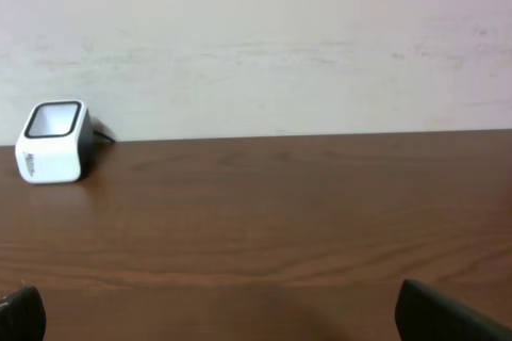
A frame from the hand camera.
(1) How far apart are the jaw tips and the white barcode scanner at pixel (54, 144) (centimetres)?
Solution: 44.6 centimetres
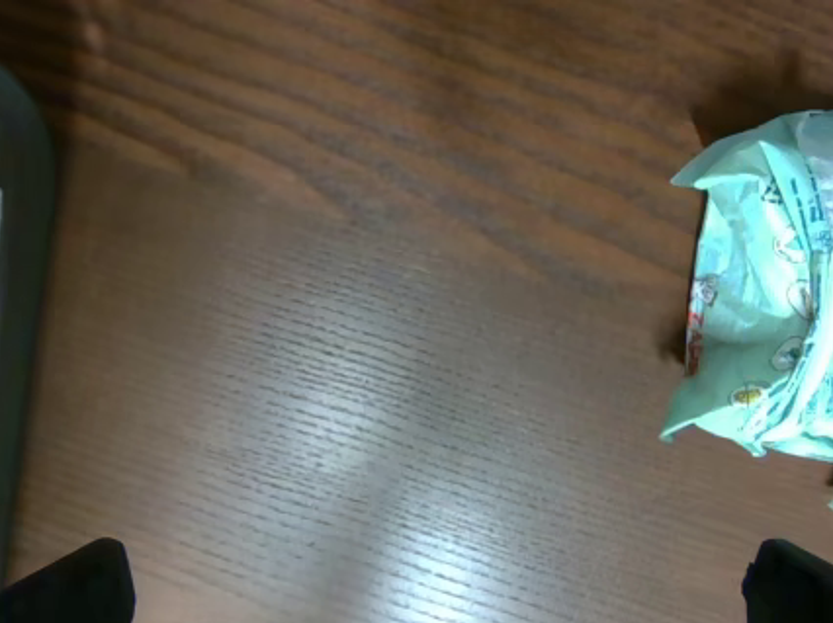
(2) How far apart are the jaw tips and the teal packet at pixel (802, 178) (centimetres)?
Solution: 16.2 centimetres
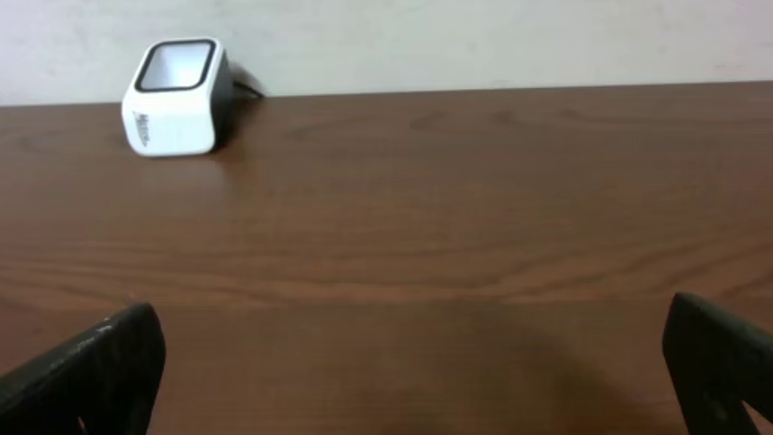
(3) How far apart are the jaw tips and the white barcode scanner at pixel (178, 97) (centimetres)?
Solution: 44.8 centimetres
